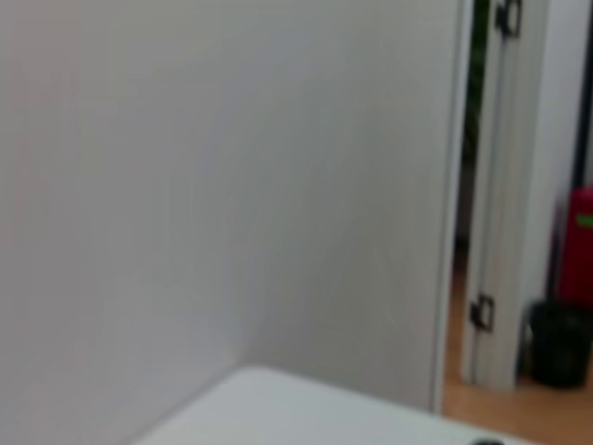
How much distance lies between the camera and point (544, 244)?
224.7cm

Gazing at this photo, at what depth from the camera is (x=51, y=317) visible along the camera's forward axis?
0.473 meters

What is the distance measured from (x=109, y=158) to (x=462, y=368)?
76.22 inches

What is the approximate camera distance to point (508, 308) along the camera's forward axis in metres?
2.110

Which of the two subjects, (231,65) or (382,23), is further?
(382,23)

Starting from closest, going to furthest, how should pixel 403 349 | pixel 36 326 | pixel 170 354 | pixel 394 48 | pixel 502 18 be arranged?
pixel 36 326, pixel 170 354, pixel 394 48, pixel 403 349, pixel 502 18

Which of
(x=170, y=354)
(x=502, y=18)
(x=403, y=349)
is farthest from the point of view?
(x=502, y=18)

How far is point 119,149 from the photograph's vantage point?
509 millimetres

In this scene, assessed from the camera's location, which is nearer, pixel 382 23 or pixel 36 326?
pixel 36 326

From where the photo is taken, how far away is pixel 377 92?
0.915m

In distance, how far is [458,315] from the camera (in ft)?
8.123

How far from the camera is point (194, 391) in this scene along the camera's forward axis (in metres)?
0.642

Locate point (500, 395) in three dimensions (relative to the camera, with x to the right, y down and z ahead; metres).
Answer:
(0.644, 0.549, 2.109)

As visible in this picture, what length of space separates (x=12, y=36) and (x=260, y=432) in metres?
0.382

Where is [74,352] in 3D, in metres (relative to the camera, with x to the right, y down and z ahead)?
(-0.168, 0.098, 0.496)

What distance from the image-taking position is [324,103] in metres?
0.787

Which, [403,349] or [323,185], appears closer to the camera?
[323,185]

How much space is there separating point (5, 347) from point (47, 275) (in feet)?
0.180

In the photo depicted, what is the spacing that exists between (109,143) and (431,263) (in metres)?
0.842

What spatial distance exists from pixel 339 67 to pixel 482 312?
5.029 feet

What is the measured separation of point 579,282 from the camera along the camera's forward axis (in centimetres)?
236.8

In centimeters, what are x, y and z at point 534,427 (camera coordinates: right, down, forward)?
(68.6, 59.3, 193.2)

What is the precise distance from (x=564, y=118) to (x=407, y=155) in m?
1.405
